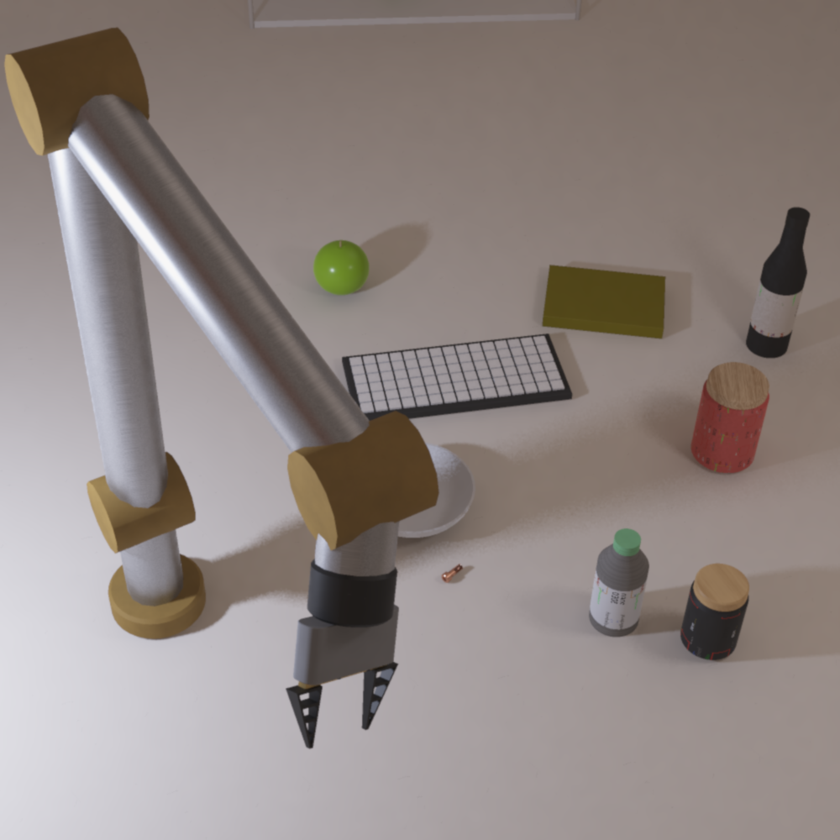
sensor-to-box at (x=605, y=301) distance = 2.09 meters.
depth to the keyboard at (x=457, y=377) = 1.97 meters.
the spot at (x=738, y=292) farther than the jar at (x=715, y=611) by = 0.55 meters.
depth reading for the spot at (x=590, y=15) = 2.75 meters.
more remote of the spot at (x=250, y=459) and the spot at (x=706, y=596) = The spot at (x=250, y=459).
